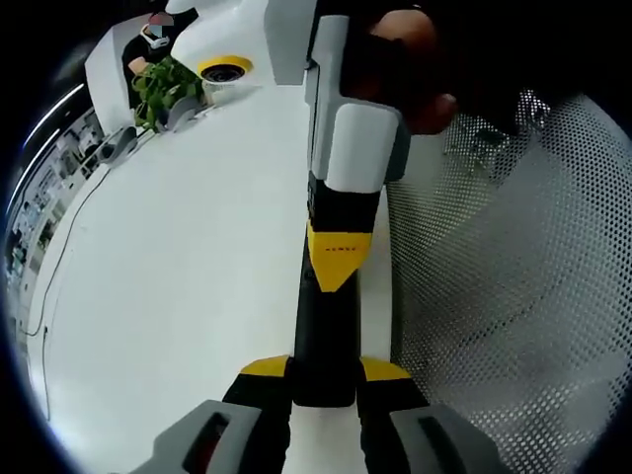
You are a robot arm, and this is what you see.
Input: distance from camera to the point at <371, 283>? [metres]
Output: 0.148 metres.
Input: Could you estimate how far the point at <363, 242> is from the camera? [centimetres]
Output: 8.5 centimetres.
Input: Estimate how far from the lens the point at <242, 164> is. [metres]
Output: 0.235 metres.
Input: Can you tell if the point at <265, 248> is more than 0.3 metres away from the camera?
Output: No.
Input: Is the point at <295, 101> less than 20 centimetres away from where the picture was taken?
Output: No.
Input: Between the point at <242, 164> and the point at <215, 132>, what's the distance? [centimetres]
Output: 17.3 centimetres.
